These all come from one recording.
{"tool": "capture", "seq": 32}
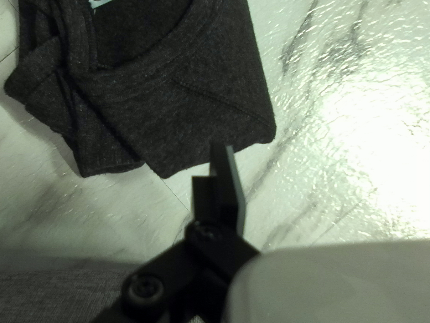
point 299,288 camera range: 7.5 centimeters.
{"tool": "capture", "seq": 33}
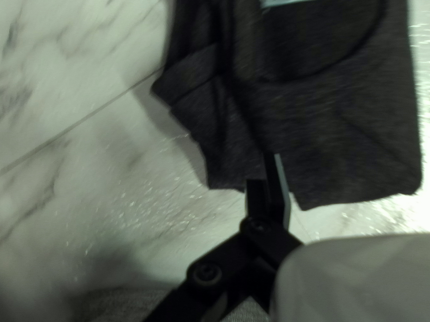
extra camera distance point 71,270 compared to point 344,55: 7.6 centimeters.
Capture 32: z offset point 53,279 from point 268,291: 20.7 centimeters.
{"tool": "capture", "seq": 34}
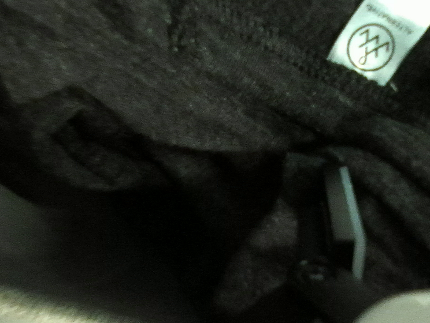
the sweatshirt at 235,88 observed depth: 14.8 centimeters.
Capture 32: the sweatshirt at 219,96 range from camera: 28.5 centimeters.
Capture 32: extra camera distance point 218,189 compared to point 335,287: 4.5 centimeters.
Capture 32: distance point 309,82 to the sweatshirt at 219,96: 11.6 centimeters.
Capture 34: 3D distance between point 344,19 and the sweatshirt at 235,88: 3.8 centimeters.
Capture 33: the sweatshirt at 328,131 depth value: 21.4 centimeters.
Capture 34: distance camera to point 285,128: 15.2 centimeters.
